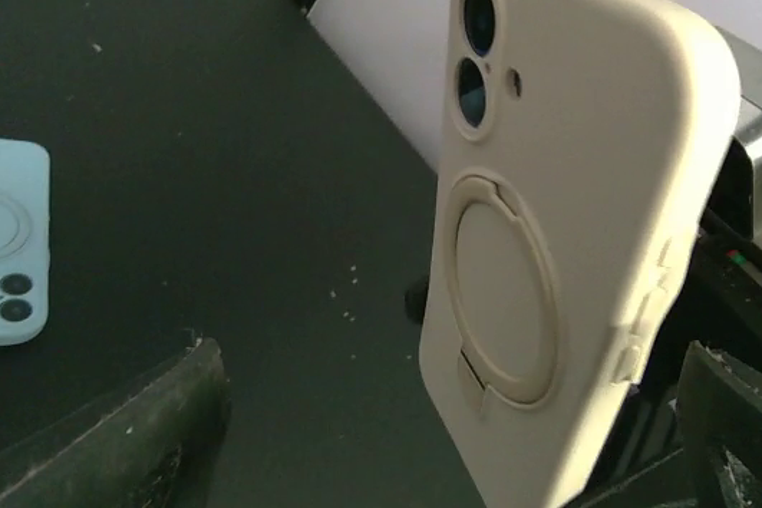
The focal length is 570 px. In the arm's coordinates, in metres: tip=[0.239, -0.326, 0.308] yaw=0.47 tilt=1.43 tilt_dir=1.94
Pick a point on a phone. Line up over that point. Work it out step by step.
Phone: at (593, 93)
Where the gripper would land: below the image
Gap right in the image ≈ -0.005 m
Gap up in the image ≈ 0.028 m
Image right, in the arm's axes = (cos(yaw), sin(yaw)) = (cos(0.47), sin(0.47)) = (0.892, 0.453)
Image up, in the arm's axes = (-sin(yaw), cos(yaw)) = (-0.453, 0.892)
Move = gap right × image right + gap up × image up = -0.005 × (0.892, 0.453) + 0.028 × (-0.453, 0.892) = (-0.017, 0.023) m
Target = tip + move = (0.239, -0.326) + (-0.017, 0.023) = (0.222, -0.303) m
Length of the move = √((-0.017)² + 0.023²) = 0.029 m
Lined up before the move (within 0.02 m)? 0.029 ≥ 0.02, so no
